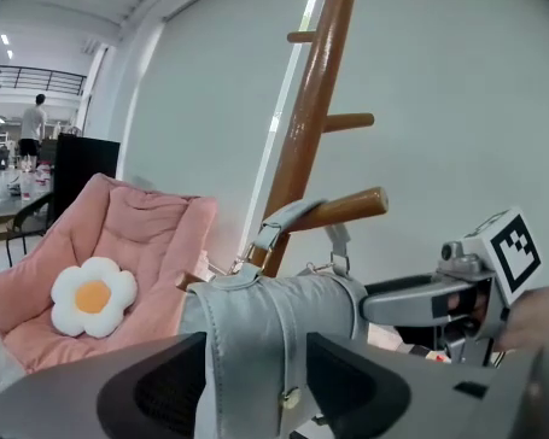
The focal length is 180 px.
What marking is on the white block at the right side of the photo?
It has a black square marker with a pattern of small white squares inside.

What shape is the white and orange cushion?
It is shaped like a flower with rounded petals and a round center.

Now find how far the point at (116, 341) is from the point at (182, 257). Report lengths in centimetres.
Roughly 33.1 cm

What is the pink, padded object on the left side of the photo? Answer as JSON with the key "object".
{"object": "chair"}

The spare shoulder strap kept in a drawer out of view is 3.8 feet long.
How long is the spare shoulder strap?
The spare shoulder strap is 3.8 feet long.

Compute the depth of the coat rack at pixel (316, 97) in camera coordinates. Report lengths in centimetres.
Roughly 15.5 cm

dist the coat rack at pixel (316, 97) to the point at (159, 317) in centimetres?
Roughly 58.2 cm

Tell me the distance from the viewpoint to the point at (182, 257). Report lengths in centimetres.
Roughly 55.4 cm

